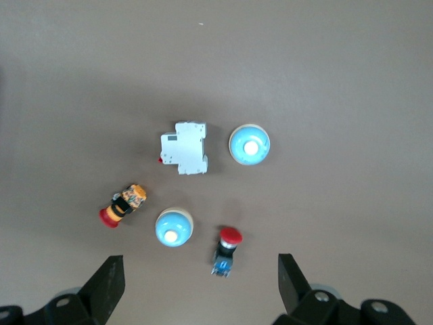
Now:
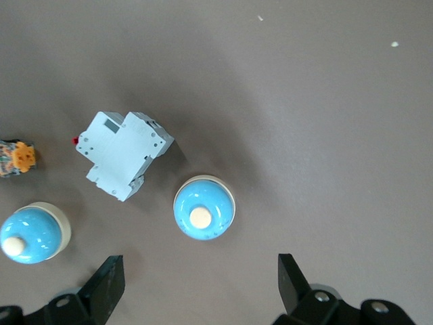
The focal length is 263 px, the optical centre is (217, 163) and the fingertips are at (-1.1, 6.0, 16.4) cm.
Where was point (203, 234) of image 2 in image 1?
[259, 156]
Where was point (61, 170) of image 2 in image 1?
[161, 185]
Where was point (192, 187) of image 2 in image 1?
[234, 138]
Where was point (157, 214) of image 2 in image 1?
[227, 168]
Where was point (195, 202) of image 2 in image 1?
[242, 143]
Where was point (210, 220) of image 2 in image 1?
[257, 145]
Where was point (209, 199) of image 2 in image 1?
[247, 136]
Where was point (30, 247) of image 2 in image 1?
[178, 233]
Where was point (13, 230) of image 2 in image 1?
[163, 230]
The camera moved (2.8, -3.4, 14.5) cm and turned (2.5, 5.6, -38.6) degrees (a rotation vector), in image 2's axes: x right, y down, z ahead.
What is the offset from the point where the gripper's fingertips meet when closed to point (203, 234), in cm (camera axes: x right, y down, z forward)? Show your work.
In image 1: (259, 156)
Lens distortion: small
With the camera's turn undone = (259, 156) rotated by (-2.5, -5.6, 38.6) degrees = (226, 186)
Disparity in y = 186 - 234 = -48 px
Pixels from centre = 186 - 163 = 23 px
Depth = (focal length * move down - pixels from centre * move ahead) / disparity = (263 * (-3.4) - 23 * 14.5) / (-48) = (-894.2 - 333.5) / (-48) = -1227.7 / (-48) = 25.6 cm
Right of the camera = (x - centre x) * depth / focal length = (203 - 217) * 25.6 / 263 = -1.4 cm
Down from the camera = (y - centre y) * depth / focal length = (234 - 163) * 25.6 / 263 = 6.9 cm
From the fingertips = (right, down, depth) - fingertips = (-1.4, 6.9, 25.6) - (-1.1, 6.0, 16.4) = (-0.3, 0.9, 9.2) cm
If I closed now, would that point be between the fingertips? no
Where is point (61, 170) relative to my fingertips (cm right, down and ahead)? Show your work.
In image 1: (161, 185)
Lens distortion: small
With the camera's turn undone = (161, 185) rotated by (-2.5, -5.6, 38.6) degrees = (130, 147)
Disparity in x = 130 - 61 = 69 px
Pixels from centre = 130 - 217 = -87 px
Depth = (focal length * move right - pixels from centre * move ahead) / disparity = (263 * 2.8 - (-87) * 14.5) / 69 = (736.4 - (-1261.5)) / 69 = 1997.9 / 69 = 29.0 cm
Right of the camera: about -17.5 cm
Down from the camera: about 0.8 cm
From the fingertips = (right, down, depth) - fingertips = (-17.5, 0.8, 29.0) - (-1.1, 6.0, 16.4) = (-16.4, -5.2, 12.6) cm
If I closed now, would that point be between the fingertips? no
